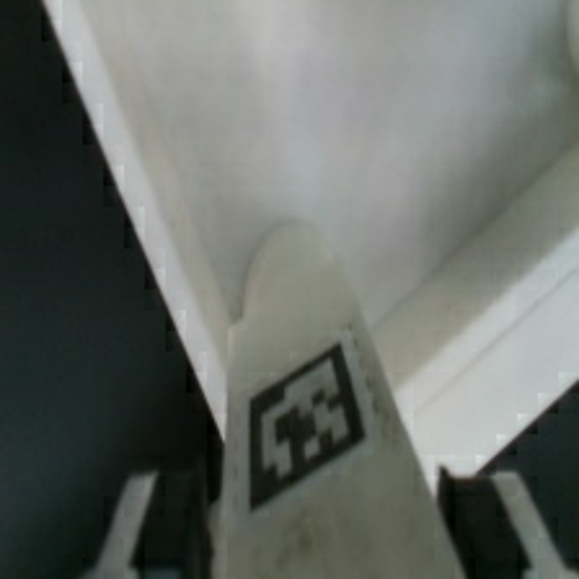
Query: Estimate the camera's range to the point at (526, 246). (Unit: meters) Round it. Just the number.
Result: 0.13
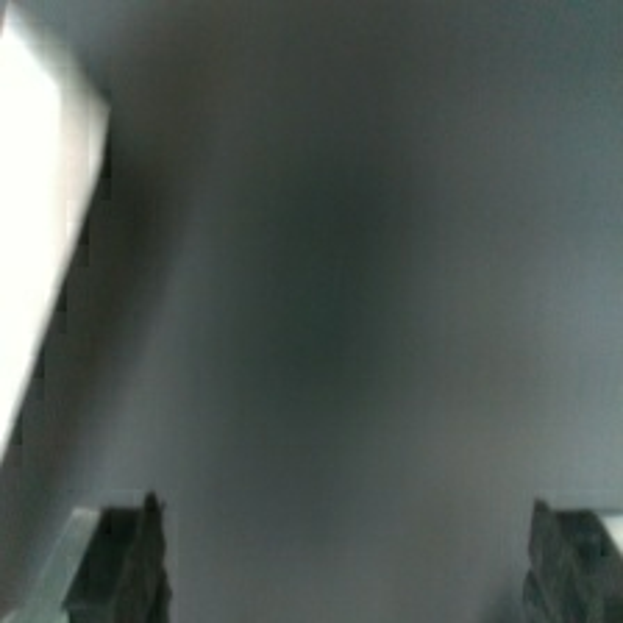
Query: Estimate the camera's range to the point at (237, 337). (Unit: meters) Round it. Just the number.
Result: 0.17
